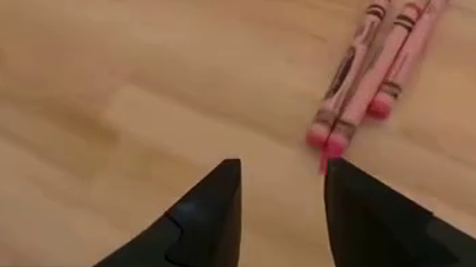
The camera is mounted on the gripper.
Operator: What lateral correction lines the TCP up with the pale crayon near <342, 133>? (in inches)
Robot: 1.2 inches right to line up with the pale crayon near <342, 133>.
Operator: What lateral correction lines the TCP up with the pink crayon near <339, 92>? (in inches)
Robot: 1.2 inches right to line up with the pink crayon near <339, 92>.
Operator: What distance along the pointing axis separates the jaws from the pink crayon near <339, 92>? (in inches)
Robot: Approx. 3.5 inches.
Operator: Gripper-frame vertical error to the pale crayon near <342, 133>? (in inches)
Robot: The gripper's vertical error to the pale crayon near <342, 133>, expressed in its own frame, is 1.0 inches down.
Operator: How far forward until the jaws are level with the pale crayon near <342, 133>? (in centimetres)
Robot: 7.5 centimetres more.
